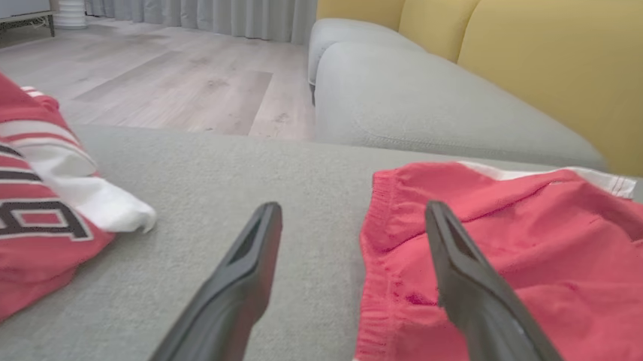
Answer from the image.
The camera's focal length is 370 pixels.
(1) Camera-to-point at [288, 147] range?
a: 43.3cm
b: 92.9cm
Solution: a
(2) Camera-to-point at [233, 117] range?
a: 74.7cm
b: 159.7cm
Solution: b
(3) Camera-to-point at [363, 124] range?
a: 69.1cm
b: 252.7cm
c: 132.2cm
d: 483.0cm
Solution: a
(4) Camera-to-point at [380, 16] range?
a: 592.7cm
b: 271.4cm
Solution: b
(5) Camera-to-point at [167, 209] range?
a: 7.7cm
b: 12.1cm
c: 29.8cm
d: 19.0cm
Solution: c
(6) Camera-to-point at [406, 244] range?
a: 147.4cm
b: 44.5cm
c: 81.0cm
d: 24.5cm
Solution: d
